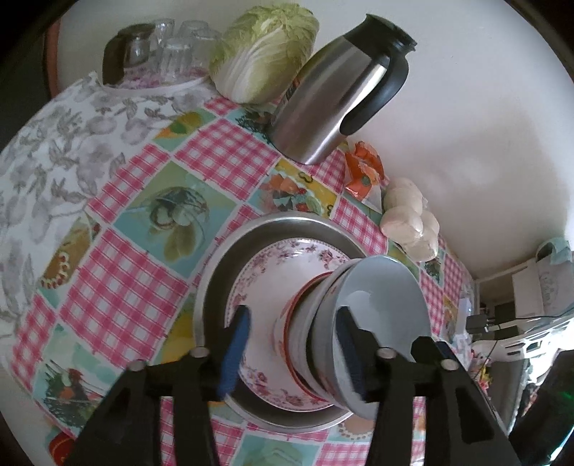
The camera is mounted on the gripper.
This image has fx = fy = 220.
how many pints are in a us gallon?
8 pints

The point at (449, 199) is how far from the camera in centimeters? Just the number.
47.0

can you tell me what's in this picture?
a gripper is reaching over a big metal basin holding a patterned plate and some stacked bowls, on a checkered tablecloth with a flask and a cabbage nearby.

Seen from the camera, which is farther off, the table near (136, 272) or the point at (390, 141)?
point at (390, 141)

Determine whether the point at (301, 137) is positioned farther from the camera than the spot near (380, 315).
Yes

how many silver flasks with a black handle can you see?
just one

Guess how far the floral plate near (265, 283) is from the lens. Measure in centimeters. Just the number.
21.7

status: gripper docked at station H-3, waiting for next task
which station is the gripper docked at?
station H-3

